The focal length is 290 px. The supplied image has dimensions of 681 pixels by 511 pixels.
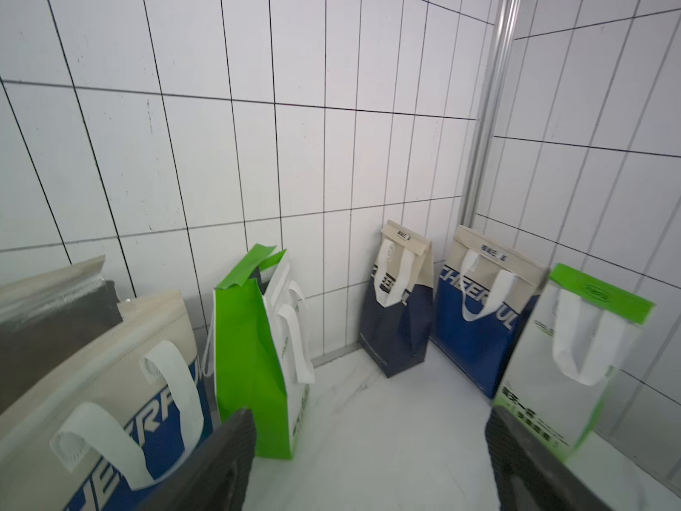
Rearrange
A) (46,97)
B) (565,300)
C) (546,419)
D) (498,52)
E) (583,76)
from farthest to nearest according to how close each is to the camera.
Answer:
(498,52) > (583,76) > (546,419) > (565,300) > (46,97)

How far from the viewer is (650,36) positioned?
381mm

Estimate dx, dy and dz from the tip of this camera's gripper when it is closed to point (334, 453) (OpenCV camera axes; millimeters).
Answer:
(-13, 228, 336)

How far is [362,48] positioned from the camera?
1.463 ft

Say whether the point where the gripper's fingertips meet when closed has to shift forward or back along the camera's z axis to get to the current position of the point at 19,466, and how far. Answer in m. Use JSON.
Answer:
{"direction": "forward", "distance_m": 0.102}

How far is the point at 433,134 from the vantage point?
1.871 feet

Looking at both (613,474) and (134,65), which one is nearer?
(134,65)

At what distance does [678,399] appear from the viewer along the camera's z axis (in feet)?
1.34

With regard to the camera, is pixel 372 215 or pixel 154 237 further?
pixel 372 215

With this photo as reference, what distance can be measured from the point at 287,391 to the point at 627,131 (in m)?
0.61

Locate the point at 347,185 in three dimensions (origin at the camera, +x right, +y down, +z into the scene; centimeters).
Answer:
(1.5, -11.9, 51.8)

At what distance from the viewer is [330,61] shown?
0.43m

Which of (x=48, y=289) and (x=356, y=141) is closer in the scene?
(x=48, y=289)

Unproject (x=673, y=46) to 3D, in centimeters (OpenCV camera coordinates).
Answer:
(45.4, -26.9, 36.3)

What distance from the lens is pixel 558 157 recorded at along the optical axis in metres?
0.50

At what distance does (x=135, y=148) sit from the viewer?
363 mm

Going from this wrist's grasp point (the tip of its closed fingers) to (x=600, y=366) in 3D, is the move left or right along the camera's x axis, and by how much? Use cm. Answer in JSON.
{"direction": "right", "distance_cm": 33.1}

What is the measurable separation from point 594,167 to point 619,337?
0.27 meters

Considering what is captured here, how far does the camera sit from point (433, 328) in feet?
2.10

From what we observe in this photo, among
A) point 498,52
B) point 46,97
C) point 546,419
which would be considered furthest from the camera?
point 498,52

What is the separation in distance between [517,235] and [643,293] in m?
0.21

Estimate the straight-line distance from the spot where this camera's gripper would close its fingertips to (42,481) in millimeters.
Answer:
252

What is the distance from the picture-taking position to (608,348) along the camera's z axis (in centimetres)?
34.9

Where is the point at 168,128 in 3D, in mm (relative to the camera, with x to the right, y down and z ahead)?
(-212, -148, 371)

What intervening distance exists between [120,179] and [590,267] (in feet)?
2.39

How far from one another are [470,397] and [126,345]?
52.8 centimetres

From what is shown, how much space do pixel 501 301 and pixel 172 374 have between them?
48.8 centimetres
